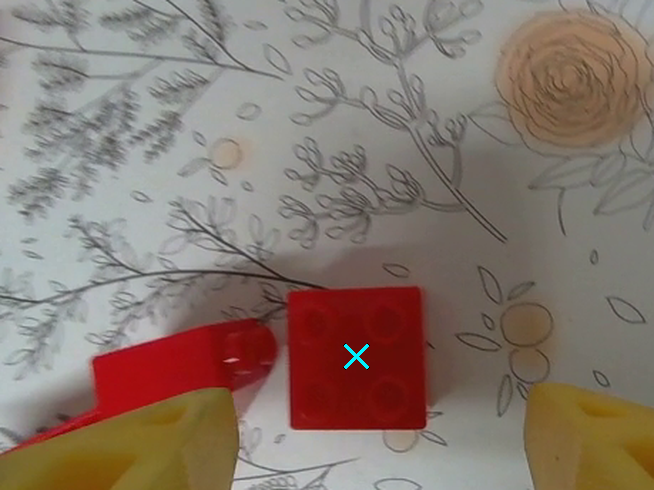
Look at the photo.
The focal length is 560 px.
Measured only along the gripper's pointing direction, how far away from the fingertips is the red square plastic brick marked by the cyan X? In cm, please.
Approx. 2.9cm

